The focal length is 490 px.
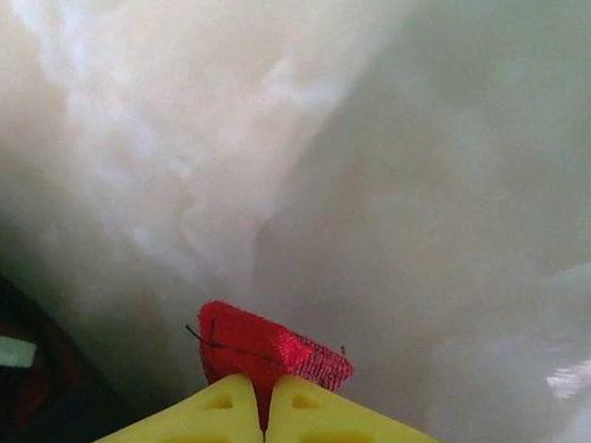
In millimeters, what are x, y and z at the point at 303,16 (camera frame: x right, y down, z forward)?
(1, -38, 91)

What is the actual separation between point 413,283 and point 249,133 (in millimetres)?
48

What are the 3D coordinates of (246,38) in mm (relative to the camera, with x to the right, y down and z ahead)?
(-10, -36, 97)

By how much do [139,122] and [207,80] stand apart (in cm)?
2.3

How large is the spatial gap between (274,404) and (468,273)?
48 mm

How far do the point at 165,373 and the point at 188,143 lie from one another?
0.274 ft

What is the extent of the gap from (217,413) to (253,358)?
0.059 feet

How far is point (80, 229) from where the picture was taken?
14.4 centimetres

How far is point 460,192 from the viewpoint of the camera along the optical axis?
9.5 cm

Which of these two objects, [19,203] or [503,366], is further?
[19,203]

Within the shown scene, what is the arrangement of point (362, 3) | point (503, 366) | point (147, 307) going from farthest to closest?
point (147, 307) > point (503, 366) > point (362, 3)

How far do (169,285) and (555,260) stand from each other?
96 millimetres

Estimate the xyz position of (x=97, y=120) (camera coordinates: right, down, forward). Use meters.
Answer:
(-0.051, -0.026, 0.122)

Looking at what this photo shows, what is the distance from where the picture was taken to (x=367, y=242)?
0.107m

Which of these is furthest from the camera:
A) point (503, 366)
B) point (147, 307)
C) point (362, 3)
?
point (147, 307)

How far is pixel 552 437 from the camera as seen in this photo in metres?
0.111

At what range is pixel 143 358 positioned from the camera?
0.160 meters

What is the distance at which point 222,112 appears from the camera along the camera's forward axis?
10.7cm

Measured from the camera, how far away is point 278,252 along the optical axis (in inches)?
4.64

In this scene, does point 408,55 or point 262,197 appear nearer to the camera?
point 408,55

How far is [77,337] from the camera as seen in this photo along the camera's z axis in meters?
0.171

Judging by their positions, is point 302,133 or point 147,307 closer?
point 302,133

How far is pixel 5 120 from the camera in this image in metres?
0.136
